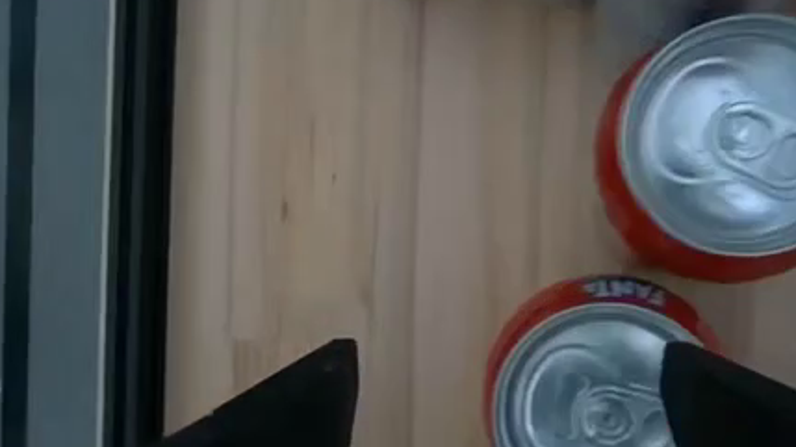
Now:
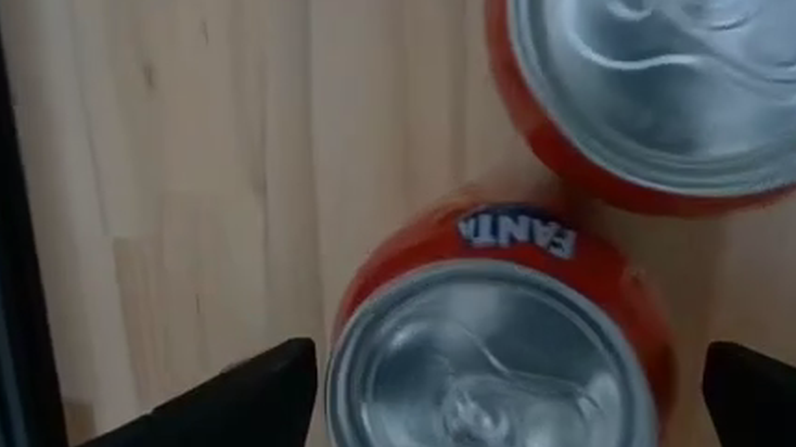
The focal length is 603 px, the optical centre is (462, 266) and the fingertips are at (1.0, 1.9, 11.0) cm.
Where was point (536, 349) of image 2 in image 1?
[642, 362]
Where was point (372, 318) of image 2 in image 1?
[528, 348]
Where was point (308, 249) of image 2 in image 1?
[405, 352]
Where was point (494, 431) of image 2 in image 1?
[617, 428]
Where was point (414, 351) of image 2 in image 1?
[559, 372]
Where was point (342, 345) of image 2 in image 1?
[505, 367]
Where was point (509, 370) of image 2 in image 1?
[624, 378]
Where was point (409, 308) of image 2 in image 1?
[555, 341]
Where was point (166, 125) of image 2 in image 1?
[294, 249]
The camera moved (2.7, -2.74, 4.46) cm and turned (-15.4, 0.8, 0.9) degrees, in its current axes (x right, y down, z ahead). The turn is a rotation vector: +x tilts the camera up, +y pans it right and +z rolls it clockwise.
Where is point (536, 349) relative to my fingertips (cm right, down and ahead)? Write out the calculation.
Same point in image 1: (642, 362)
Lens distortion: small
Corrected for the turn = (642, 362) rotated by (15.4, -0.8, -0.9) degrees = (632, 196)
Disparity in y = 196 − 349 = -153 px
Pixels from centre = 196 − 266 = -70 px
Depth = (focal length × move down − pixels from centre × move ahead) ÷ disparity = (603 × (-2.74) − (-70) × 4.46) ÷ (-153) = (-1652.22 − (-312.2)) ÷ (-153) = -1340.02 ÷ (-153) = 8.8 cm
Right of the camera = (x − centre x) × depth ÷ focal length = (536 − 462) × 8.8 ÷ 603 = 1.1 cm
Down from the camera = (y − centre y) × depth ÷ focal length = (349 − 266) × 8.8 ÷ 603 = 1.2 cm
Offset = (right, down, depth) − fingertips = (1.1, 1.2, 8.8) − (1.0, 1.9, 11.0) = (0.1, -0.7, -2.2) cm
Would closing now pinch that exact spot? maybe
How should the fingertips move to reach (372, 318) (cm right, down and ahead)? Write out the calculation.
Same point in image 1: (528, 348)
Lens distortion: small
Corrected for the turn = (528, 348) rotated by (15.4, -0.8, -0.9) degrees = (519, 184)
Disparity in x = 519 − 372 = 147 px
Pixels from centre = 519 − 462 = 57 px
Depth = (focal length × move right − pixels from centre × move ahead) ÷ disparity = (603 × 2.7 − 57 × 4.46) ÷ 147 = (1628.1 − 254.22) ÷ 147 = 1373.88 ÷ 147 = 9.3 cm
Right of the camera = (x − centre x) × depth ÷ focal length = (372 − 462) × 9.3 ÷ 603 = -1.4 cm
Down from the camera = (y − centre y) × depth ÷ focal length = (318 − 266) × 9.3 ÷ 603 = 0.8 cm
Offset = (right, down, depth) − fingertips = (-1.4, 0.8, 9.3) − (1.0, 1.9, 11.0) = (-2.4, -1.1, -1.7) cm
Would closing now pinch that exact spot? maybe
